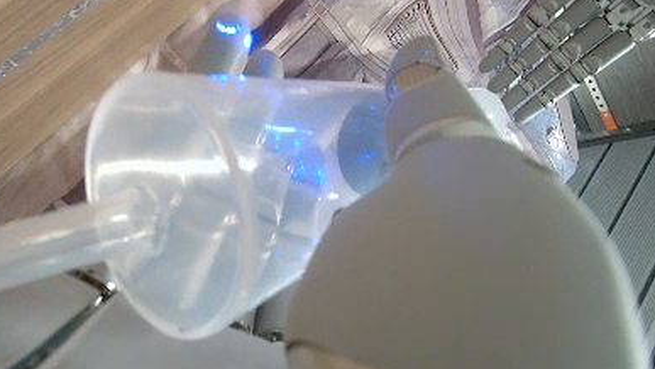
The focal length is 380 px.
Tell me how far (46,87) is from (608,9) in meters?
0.53

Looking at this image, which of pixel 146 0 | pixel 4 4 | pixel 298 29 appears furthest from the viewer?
pixel 298 29

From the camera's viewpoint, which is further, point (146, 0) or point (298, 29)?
point (298, 29)

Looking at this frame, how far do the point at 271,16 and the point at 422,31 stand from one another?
34.7cm

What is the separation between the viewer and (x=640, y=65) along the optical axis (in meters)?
2.06

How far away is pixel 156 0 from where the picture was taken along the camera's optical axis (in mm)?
458

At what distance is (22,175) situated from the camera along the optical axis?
476mm

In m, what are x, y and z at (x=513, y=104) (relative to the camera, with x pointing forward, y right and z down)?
(0.416, 0.172, -0.067)

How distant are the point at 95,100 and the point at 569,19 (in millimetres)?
579

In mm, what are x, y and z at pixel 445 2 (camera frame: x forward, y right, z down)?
(934, 240, -356)

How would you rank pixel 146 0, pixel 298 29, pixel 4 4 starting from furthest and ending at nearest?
pixel 298 29
pixel 146 0
pixel 4 4

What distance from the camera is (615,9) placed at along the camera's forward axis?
0.37 metres

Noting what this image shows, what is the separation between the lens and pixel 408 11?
34.94 inches

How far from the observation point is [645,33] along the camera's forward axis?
0.37m

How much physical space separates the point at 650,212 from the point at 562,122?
954 mm

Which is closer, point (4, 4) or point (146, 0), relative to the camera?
point (4, 4)

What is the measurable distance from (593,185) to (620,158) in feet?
0.60

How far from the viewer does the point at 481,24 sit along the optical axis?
98.1 centimetres

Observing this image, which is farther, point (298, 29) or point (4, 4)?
point (298, 29)

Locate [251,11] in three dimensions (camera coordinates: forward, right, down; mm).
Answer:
(698, -143, -283)

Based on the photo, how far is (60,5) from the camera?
0.29 m

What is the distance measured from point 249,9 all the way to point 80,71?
34.9 centimetres

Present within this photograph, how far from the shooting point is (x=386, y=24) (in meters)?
0.86
